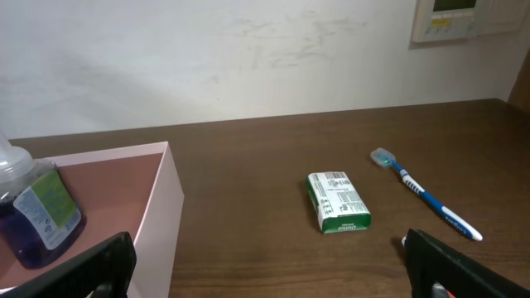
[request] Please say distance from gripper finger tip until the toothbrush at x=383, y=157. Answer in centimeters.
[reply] about 37.8 cm
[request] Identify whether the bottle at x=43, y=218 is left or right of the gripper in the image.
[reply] left
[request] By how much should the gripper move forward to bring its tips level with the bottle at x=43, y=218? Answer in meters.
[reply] about 0.158 m
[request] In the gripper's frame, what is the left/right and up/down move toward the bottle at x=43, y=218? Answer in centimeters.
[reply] left by 24.0 cm, down by 12.0 cm
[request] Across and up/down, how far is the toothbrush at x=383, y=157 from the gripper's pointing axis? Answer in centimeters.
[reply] right by 18.8 cm, down by 11.7 cm
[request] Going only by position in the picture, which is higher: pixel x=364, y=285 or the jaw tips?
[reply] the jaw tips
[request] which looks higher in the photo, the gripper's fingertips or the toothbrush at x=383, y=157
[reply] the toothbrush at x=383, y=157
